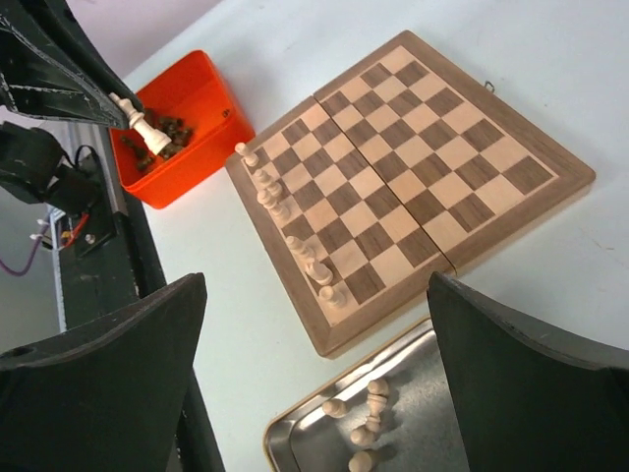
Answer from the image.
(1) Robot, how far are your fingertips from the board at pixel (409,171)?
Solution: 0.269 metres
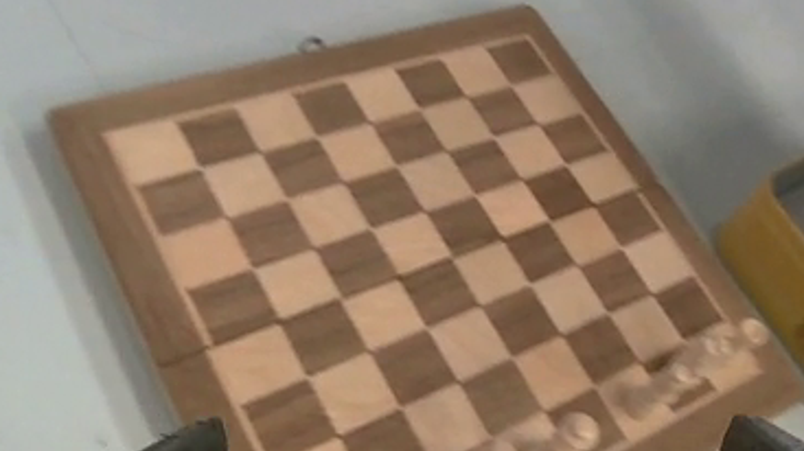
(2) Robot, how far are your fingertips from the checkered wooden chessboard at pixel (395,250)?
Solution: 0.272 metres
